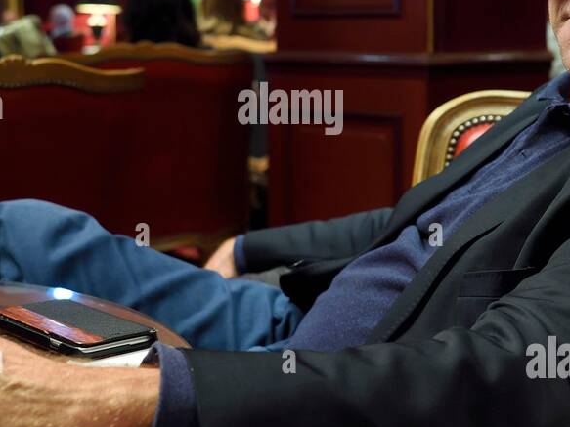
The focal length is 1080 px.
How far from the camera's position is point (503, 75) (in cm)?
360

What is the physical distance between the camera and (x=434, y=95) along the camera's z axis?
3.47m

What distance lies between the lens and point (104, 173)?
140 inches

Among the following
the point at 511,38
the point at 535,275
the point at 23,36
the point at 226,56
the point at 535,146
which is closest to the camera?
the point at 535,275

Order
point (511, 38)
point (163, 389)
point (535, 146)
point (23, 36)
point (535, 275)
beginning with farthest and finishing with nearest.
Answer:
point (23, 36) → point (511, 38) → point (535, 146) → point (535, 275) → point (163, 389)

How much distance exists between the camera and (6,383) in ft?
2.76

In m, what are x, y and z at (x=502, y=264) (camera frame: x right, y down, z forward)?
(0.24, 0.06, 1.19)

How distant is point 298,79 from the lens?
3872 millimetres

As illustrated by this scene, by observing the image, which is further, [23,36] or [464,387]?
[23,36]

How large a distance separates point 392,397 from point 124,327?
32 centimetres

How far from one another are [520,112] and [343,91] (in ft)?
6.85

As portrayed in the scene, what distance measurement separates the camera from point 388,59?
11.6ft

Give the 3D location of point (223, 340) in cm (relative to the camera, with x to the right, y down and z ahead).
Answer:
(-9, 19, 164)

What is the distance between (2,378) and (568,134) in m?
0.90

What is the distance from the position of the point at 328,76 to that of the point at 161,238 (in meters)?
1.01

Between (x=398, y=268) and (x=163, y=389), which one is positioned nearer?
(x=163, y=389)

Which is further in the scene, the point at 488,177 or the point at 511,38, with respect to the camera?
the point at 511,38

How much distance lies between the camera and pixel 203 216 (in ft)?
14.6

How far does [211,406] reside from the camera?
0.88 meters

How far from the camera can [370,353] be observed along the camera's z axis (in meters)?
0.94

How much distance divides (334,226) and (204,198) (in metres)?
2.62

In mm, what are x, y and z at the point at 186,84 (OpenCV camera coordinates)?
(-390, -511, 4258)

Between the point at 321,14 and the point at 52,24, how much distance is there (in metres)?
10.5
